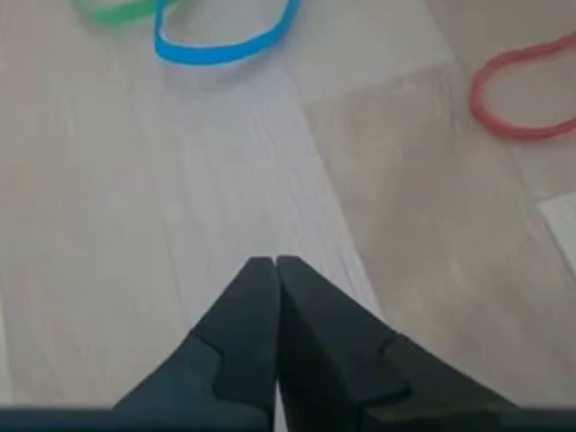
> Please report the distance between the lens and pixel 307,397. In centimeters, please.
Around 8.3 cm.
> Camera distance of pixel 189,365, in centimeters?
Roughly 6.7 cm from the viewpoint.
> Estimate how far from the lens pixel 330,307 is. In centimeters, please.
Estimated at 8.7 cm.
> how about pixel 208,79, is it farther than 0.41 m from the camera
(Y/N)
N.
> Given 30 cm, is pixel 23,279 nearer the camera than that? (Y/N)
Y.
